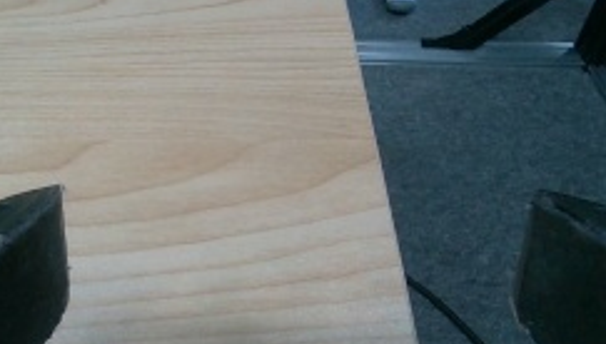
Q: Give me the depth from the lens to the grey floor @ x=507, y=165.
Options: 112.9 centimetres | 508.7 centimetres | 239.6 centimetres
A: 112.9 centimetres
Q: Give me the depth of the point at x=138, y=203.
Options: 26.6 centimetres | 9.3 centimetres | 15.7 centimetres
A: 15.7 centimetres
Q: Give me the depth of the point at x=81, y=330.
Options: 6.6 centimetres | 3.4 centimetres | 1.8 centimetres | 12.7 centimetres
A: 12.7 centimetres
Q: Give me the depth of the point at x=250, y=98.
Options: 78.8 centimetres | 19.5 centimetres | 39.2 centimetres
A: 19.5 centimetres
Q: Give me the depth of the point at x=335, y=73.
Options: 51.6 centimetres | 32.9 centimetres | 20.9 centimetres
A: 20.9 centimetres
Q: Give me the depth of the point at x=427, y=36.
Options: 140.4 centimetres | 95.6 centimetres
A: 140.4 centimetres
